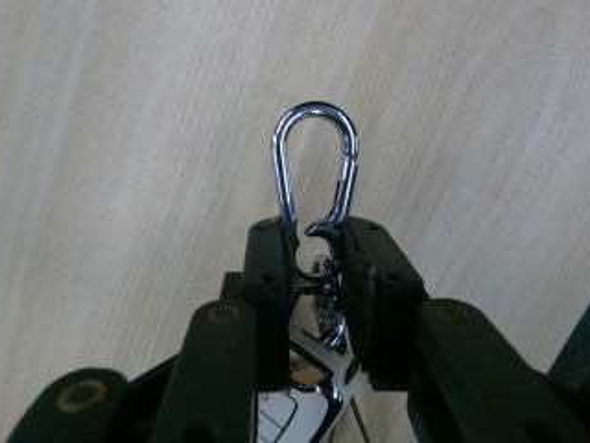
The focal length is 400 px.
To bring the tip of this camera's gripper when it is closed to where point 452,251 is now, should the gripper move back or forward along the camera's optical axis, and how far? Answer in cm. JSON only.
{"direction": "forward", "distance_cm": 2.6}

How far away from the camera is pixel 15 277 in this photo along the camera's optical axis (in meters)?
0.14

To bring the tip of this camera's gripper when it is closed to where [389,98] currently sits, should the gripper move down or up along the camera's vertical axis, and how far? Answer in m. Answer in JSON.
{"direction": "up", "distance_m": 0.046}

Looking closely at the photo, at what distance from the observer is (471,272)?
0.14 meters

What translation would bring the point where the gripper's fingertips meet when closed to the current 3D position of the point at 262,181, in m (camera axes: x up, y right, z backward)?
(0.021, -0.017, -0.019)

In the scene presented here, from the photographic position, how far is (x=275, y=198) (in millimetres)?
134

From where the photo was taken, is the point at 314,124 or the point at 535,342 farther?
the point at 535,342

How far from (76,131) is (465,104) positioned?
12.5cm

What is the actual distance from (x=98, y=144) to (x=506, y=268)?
145 mm

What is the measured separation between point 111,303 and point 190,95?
7.9cm

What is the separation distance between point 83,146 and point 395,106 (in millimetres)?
101

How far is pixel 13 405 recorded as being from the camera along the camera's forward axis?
151 millimetres

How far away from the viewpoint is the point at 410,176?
0.13m

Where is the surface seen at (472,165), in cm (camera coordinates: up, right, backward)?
(1.8, 5.8, -13.3)

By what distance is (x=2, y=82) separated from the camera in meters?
0.12

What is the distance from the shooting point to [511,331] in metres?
0.15

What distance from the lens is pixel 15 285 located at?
0.14 meters

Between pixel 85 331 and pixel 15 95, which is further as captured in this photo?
pixel 85 331

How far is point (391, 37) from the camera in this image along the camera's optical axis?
12.3 centimetres

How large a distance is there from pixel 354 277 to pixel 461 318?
23 millimetres

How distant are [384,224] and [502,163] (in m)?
0.04

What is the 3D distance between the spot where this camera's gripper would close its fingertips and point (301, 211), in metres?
0.02

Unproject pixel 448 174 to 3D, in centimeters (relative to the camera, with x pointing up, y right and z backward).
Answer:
(1.6, 5.1, -13.3)

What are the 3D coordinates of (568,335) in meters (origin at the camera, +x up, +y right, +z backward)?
(-0.042, 0.101, -0.149)
